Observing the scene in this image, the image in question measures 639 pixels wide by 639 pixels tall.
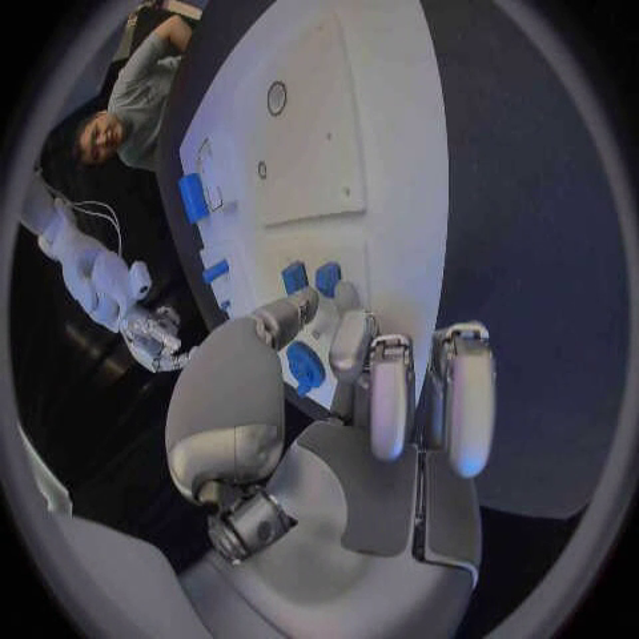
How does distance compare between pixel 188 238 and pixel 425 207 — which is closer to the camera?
pixel 425 207

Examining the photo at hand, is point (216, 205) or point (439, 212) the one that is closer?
point (439, 212)

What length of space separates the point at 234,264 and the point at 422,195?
0.719 feet

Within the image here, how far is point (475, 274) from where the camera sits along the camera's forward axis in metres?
0.084

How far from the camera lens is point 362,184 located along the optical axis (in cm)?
9.8

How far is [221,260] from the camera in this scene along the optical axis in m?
0.240

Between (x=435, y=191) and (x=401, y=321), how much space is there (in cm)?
7.5

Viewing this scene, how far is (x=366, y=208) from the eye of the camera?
10.7cm

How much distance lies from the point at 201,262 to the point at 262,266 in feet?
0.711

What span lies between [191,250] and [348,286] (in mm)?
374

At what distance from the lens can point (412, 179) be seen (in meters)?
0.084

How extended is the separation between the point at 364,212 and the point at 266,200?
0.087 metres

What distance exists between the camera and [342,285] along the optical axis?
5.05 inches

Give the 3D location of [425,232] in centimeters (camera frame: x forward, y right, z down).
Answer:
(9.3, 6.2, -4.2)

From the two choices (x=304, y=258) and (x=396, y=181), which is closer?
(x=396, y=181)

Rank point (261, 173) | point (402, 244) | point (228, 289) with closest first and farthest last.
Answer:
point (402, 244), point (261, 173), point (228, 289)

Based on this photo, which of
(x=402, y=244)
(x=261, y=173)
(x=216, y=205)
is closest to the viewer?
(x=402, y=244)

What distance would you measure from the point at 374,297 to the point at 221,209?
0.615ft

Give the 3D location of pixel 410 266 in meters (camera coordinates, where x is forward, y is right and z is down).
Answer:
(0.107, 0.058, -0.028)

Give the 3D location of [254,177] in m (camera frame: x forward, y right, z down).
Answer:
(0.139, -0.060, -0.104)

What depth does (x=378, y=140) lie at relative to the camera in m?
0.083

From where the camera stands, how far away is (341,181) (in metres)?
0.103

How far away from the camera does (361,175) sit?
96mm
